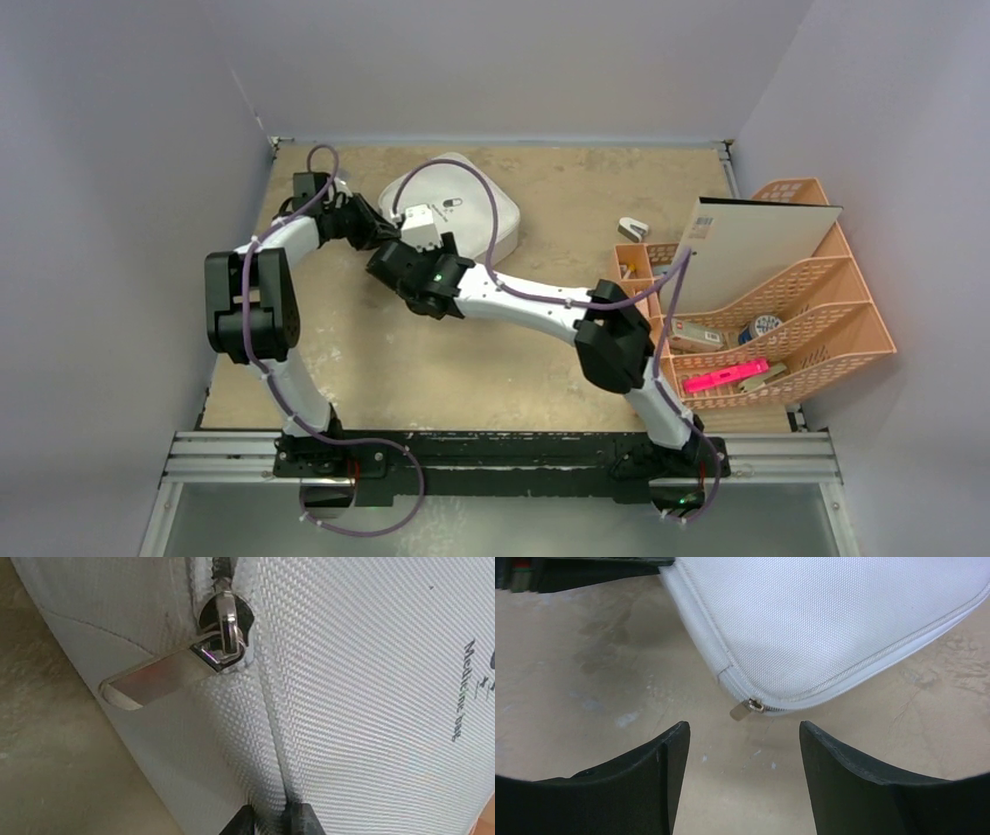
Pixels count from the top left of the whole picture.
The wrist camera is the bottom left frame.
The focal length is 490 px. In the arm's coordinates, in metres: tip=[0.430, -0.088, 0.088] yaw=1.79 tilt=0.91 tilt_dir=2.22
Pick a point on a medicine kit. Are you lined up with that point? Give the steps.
Medicine kit: at (405, 601)
Where the gripper would land if lowered straight down: (278, 814)
Gap right in the picture ≈ 0.048 m
Gap up in the picture ≈ 0.058 m
Picture right, in the arm's axes = (cos(yaw), sin(yaw)) = (cos(1.79), sin(1.79)) = (-0.217, 0.976)
Picture up, in the arm's axes = (-sin(yaw), cos(yaw)) = (-0.976, -0.217)
Move = gap right × picture right + gap up × picture up = 0.048 × (-0.217, 0.976) + 0.058 × (-0.976, -0.217) = (-0.067, 0.034) m
Target = tip + move = (0.430, -0.088) + (-0.067, 0.034) = (0.363, -0.054) m
Distance to move = √((-0.067)² + 0.034²) = 0.075 m
Lined up (within 0.02 m)? 0.075 ≥ 0.02, so no
